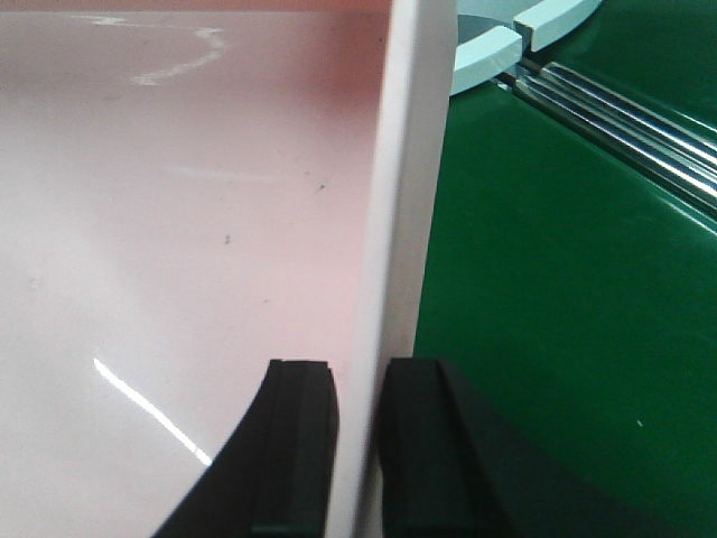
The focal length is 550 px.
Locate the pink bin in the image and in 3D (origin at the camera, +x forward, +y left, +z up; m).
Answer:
(169, 202), at (0.222, 0.073, 0.020)

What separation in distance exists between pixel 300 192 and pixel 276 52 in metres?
0.059

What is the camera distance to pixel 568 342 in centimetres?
42.2

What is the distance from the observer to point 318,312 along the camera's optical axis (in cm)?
19.7

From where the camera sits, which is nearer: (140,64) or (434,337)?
(140,64)

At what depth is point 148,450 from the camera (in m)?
0.203

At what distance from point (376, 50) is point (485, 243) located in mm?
301

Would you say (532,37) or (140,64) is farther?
(532,37)

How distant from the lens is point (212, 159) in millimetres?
222

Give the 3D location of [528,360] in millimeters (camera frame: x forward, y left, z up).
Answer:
(417, -130, -81)

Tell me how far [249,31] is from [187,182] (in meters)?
0.065

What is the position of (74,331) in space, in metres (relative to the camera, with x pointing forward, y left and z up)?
(0.219, 0.108, -0.031)

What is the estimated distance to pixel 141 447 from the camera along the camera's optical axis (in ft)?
0.670

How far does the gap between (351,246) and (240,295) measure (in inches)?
1.79

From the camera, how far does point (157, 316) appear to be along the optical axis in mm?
212

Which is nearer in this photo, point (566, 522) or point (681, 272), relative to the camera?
point (566, 522)

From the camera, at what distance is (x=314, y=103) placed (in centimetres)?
21.6

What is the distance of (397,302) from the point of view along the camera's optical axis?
0.119 metres
